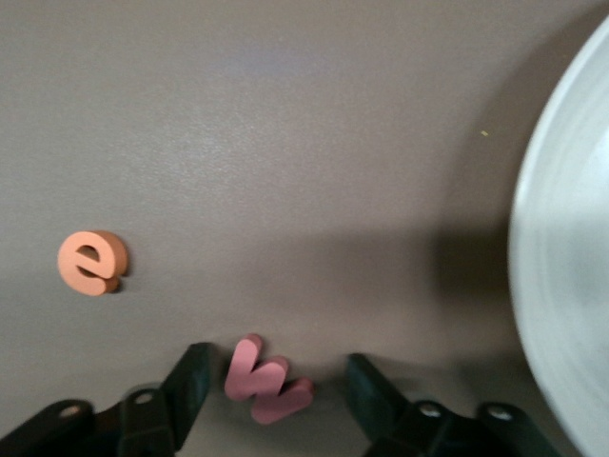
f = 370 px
Compute the depth of the point at 365,249 in camera coordinates.
Answer:
The depth is 0.142 meters.
For this image, is the point at 309,286 less than 0.3 meters away from the camera? Yes or no?
Answer:
Yes.
The point at 332,264 to the point at 320,211, how far?
Answer:
Estimated: 0.021 meters.
From this vantage point, how far off is the point at 208,370?
Answer:
Its depth is about 0.154 meters.
How far away does the point at 320,211 sit from the point where this was shot?
Answer:
Close to 0.143 meters.
